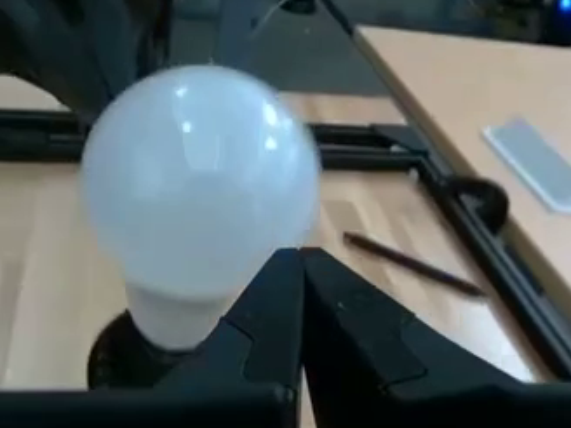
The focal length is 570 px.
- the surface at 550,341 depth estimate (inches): 19.3
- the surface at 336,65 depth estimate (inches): 103.5
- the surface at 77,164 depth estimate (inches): 22.3
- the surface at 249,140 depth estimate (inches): 4.9
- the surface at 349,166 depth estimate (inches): 25.8
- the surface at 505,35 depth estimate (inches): 133.3
